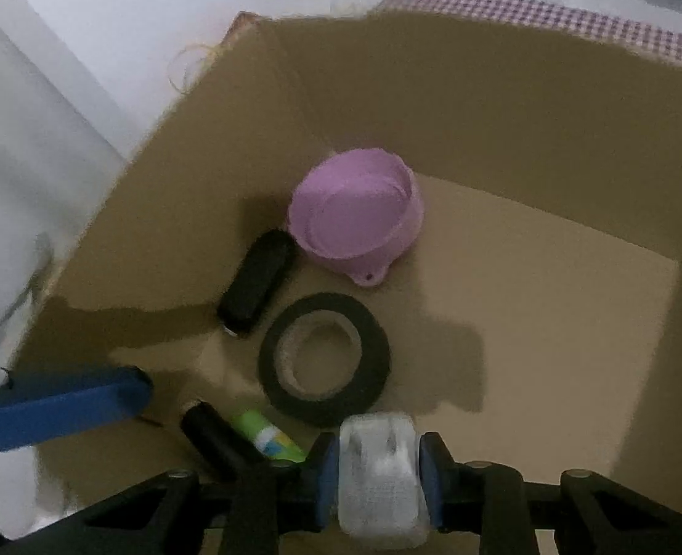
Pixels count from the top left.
Q: Say how far the point at (251, 327) is from the point at (299, 23).
[1] 8.4 centimeters
[2] 15.9 centimeters
A: [2] 15.9 centimeters
Q: Determine the distance from the point at (45, 244) to the point at (509, 279).
[1] 113.4 centimeters
[2] 169.5 centimeters
[3] 253.3 centimeters
[4] 75.9 centimeters
A: [1] 113.4 centimeters
Q: Quick one: depth of the point at (214, 23)?
[1] 34.2 centimeters
[2] 50.3 centimeters
[3] 73.9 centimeters
[4] 108.7 centimeters
A: [3] 73.9 centimeters
Q: I need to know: is the point at (299, 23) over 10 centimeters from the camera?
[1] No
[2] Yes
A: [2] Yes
